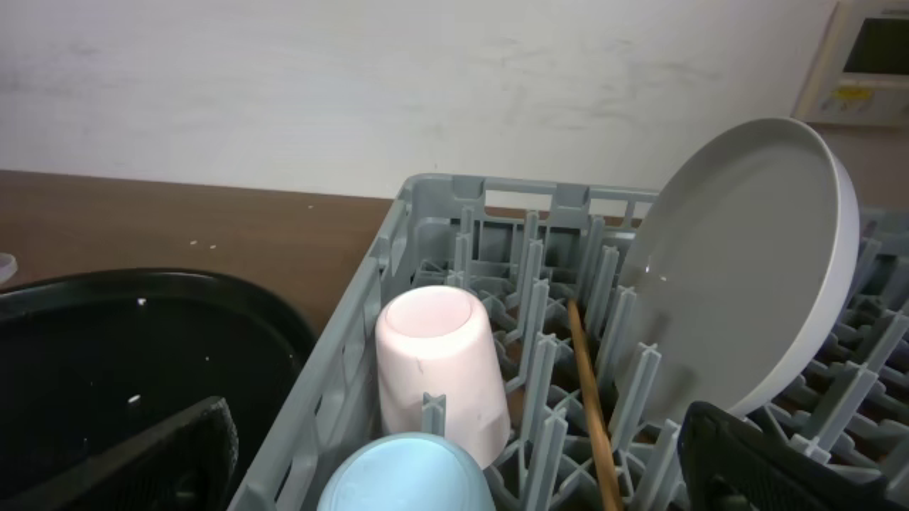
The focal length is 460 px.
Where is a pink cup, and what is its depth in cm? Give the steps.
Position in the image: (433, 332)
Edges: (380, 384), (498, 373)
Span in the image = √((498 - 380)² + (384 - 373)²) = 119 px
Actual span ≈ 6.1 cm
Depth = focal length × actual span / span in the image = 460 × 6.1 / 119 = 23.6 cm
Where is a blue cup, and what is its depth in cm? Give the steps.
Position in the image: (412, 473)
Edges: (335, 471), (480, 471)
Span in the image = 480 - 335 = 145 px
Actual span ≈ 5.0 cm
Depth = focal length × actual span / span in the image = 460 × 5.0 / 145 = 15.9 cm
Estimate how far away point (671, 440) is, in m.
0.195
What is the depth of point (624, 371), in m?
0.312
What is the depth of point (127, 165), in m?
0.657
